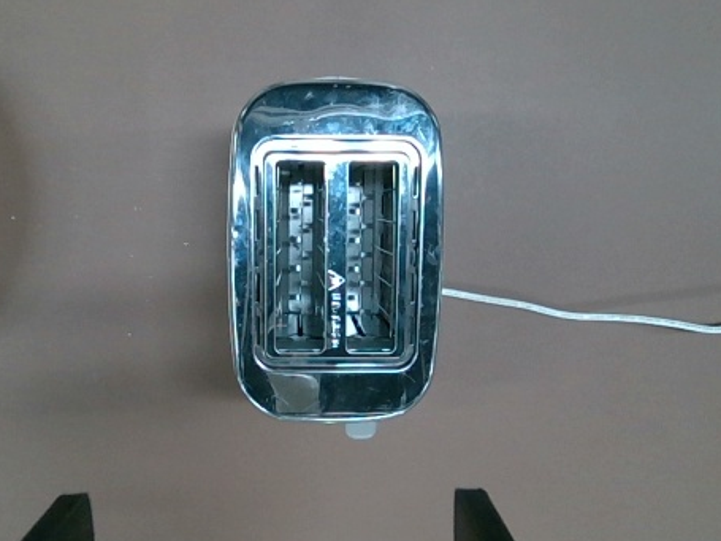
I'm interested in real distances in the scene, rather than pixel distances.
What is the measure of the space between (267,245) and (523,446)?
39.3 centimetres

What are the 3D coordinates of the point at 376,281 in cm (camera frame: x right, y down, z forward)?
(1.3, 1.0, 53.3)

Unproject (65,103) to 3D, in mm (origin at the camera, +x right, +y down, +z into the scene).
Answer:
(-288, -163, 579)

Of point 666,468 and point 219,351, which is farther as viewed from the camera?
point 666,468

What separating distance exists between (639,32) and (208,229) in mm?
472

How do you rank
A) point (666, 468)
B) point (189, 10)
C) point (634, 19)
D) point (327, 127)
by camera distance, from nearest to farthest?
point (327, 127) < point (189, 10) < point (634, 19) < point (666, 468)

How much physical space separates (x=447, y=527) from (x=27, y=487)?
0.451 metres

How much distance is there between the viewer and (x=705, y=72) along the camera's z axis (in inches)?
25.29

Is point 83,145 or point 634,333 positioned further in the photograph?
point 634,333

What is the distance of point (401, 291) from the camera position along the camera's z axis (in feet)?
1.506

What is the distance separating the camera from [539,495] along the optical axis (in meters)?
0.676

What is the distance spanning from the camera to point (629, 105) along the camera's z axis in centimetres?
63.8

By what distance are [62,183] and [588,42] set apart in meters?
0.540

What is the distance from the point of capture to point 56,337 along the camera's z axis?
1.970ft

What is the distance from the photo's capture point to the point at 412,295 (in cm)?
45.8

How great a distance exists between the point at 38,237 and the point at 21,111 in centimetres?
12.3

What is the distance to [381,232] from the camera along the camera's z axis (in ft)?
1.727

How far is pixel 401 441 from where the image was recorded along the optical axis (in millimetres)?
654

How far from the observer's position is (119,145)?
23.17 inches

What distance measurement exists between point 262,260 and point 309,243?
102mm

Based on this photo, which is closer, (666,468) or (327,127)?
(327,127)

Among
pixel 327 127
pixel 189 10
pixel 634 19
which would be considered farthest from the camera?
pixel 634 19

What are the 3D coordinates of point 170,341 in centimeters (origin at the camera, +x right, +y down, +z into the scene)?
(-19.5, 7.3, 61.5)
